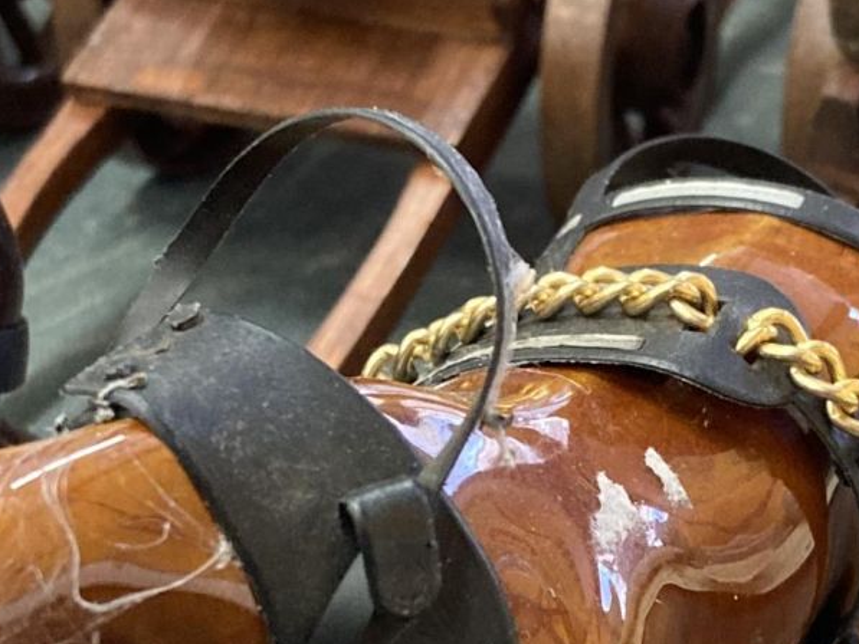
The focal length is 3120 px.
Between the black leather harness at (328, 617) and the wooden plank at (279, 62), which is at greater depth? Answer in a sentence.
I'd go with the wooden plank.
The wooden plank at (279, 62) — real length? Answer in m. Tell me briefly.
0.104 metres or so.
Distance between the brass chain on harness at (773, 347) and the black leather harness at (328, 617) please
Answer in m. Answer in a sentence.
I'd say 0.098 metres.
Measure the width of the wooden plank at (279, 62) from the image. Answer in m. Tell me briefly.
The wooden plank at (279, 62): about 0.029 metres.
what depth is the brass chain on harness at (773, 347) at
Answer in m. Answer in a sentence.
Its depth is about 0.488 metres.
